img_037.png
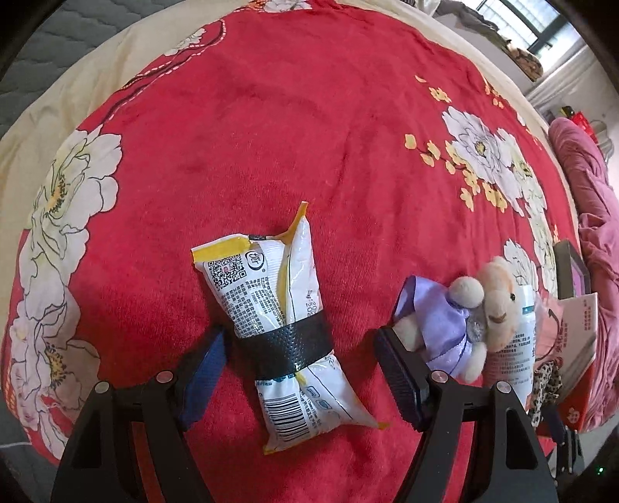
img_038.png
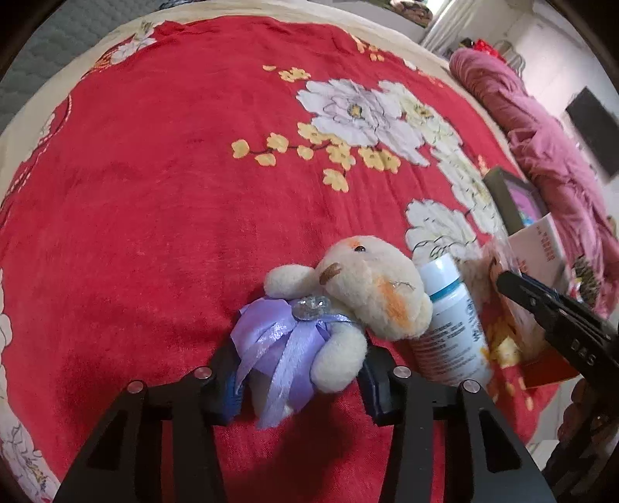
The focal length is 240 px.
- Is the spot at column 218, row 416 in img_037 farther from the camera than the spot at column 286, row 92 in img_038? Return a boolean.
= false
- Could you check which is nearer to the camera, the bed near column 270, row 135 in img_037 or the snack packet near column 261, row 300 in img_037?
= snack packet
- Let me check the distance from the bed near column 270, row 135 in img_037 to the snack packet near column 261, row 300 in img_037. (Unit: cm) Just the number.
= 10.4
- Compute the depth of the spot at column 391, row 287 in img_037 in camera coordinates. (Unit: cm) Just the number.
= 12.6
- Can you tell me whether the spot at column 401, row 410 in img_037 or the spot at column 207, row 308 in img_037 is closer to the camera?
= spot at column 401, row 410 in img_037
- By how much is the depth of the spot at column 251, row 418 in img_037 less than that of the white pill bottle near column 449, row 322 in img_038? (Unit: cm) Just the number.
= 2.0
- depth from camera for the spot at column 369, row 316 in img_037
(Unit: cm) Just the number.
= 11.9
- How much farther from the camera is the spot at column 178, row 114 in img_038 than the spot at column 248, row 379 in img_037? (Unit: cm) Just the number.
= 5.7
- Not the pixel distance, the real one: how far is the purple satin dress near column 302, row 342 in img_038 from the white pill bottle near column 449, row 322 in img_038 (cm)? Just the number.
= 8.4
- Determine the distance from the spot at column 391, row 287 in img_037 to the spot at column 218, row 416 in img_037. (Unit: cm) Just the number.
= 11.1
